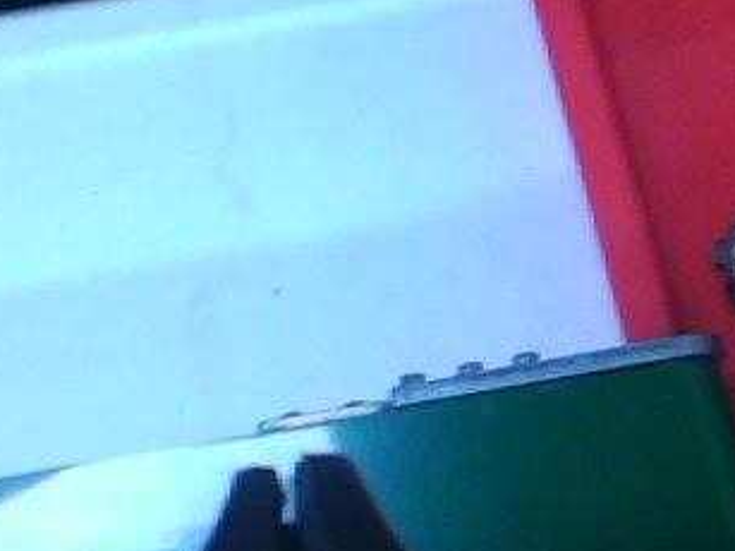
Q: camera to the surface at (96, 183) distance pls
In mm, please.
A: 377mm
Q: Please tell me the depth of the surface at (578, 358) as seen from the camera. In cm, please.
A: 27.7cm
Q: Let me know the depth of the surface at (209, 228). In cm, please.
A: 37.0cm
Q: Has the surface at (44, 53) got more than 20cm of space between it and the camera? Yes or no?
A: yes
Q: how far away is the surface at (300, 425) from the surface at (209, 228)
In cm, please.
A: 11.0cm
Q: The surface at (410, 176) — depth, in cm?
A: 37.2cm
